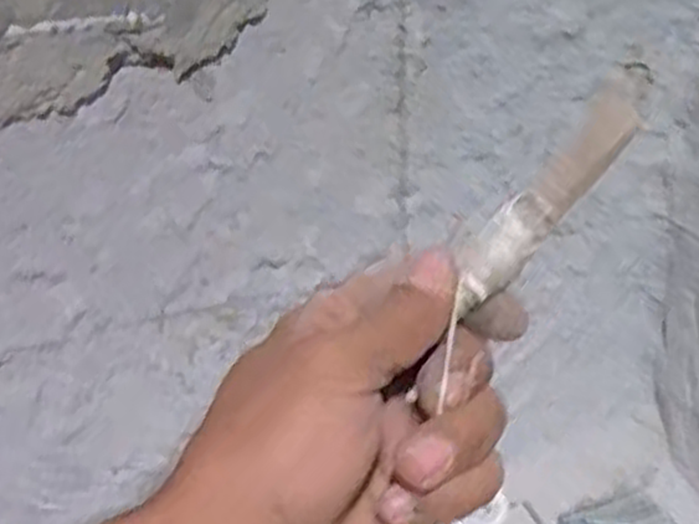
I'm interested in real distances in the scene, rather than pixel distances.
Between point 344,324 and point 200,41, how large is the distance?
275mm

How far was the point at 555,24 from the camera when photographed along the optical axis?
1.892 ft

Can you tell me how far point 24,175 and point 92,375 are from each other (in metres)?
0.138

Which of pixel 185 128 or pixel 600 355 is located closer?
pixel 185 128

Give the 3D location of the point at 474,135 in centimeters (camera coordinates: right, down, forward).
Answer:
(8.3, -8.3, 59.0)

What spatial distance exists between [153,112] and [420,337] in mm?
278

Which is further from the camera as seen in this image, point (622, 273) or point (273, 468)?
point (622, 273)

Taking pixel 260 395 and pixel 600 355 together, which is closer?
pixel 260 395

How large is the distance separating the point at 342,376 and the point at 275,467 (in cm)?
3.3

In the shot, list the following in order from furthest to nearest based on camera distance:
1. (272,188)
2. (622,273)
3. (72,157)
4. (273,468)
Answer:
(622,273), (272,188), (72,157), (273,468)

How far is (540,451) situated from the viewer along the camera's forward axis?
0.685 meters

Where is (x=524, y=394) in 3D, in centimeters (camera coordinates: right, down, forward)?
(13.0, 9.9, 66.8)

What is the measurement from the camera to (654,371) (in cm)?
69.7

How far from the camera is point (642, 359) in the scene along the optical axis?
70.4 cm

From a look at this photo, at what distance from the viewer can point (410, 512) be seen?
263mm

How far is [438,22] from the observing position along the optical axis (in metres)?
0.543

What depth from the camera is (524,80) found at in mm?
586

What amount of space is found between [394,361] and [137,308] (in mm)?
310

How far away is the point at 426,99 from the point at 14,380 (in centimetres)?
31.0

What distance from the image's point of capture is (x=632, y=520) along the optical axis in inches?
26.03

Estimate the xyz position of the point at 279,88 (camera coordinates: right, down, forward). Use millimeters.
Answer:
(-41, -103, 525)

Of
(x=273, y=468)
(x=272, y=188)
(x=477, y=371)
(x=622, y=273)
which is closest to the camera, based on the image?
(x=273, y=468)

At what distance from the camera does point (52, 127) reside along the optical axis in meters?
0.482
